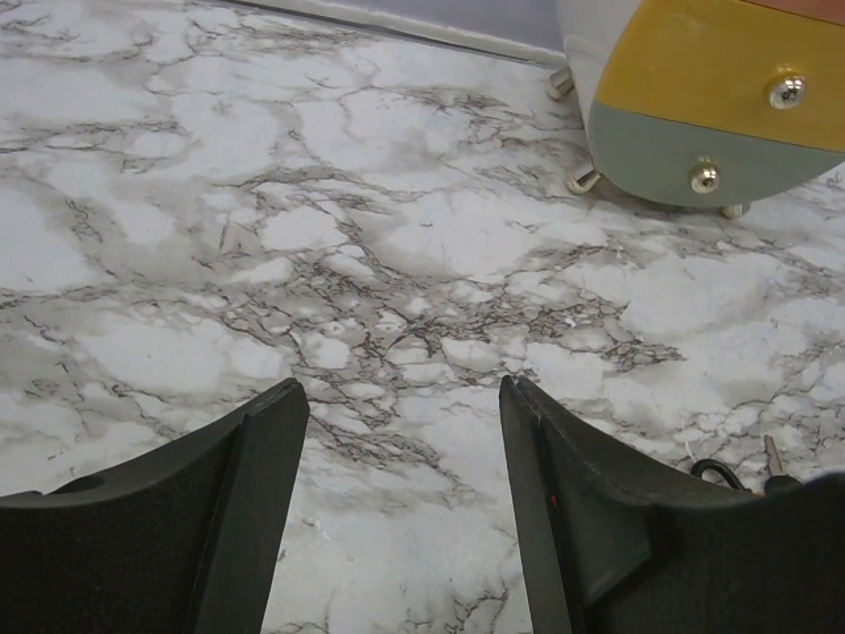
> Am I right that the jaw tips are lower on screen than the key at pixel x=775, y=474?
no
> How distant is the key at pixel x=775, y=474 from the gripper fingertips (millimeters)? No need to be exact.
321 mm
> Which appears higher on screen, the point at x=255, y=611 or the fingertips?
the fingertips
